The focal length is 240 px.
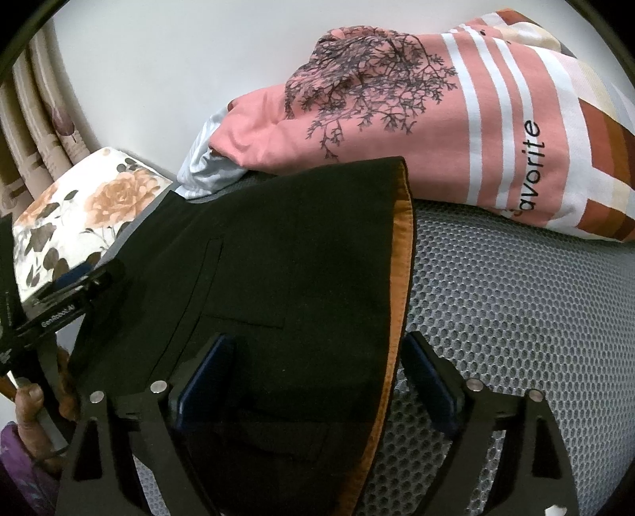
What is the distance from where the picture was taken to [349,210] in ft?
0.384

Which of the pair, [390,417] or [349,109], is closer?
[390,417]

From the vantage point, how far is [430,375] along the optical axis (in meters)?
0.078

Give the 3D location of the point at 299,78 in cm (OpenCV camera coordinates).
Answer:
(-1.7, -18.5, 18.1)

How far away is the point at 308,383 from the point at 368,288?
47 mm

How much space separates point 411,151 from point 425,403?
0.456ft

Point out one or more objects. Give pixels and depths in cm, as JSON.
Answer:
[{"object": "pink printed shirt", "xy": [435, 118], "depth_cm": 11.3}, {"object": "pants", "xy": [278, 258], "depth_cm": 13.1}]

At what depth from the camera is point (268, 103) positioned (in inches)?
8.31

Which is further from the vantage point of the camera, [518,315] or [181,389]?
[518,315]

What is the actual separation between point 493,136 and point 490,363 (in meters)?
0.129

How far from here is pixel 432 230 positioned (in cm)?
15.6

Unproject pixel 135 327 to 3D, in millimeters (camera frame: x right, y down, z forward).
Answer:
(-147, 45, 153)

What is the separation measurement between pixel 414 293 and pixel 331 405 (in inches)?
3.17

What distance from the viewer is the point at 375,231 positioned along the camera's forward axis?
10.8cm

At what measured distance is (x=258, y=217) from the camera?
0.494 feet

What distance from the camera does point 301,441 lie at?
7.8 cm

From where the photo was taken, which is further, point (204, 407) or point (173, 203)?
point (173, 203)

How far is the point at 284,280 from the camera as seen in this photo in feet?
0.404
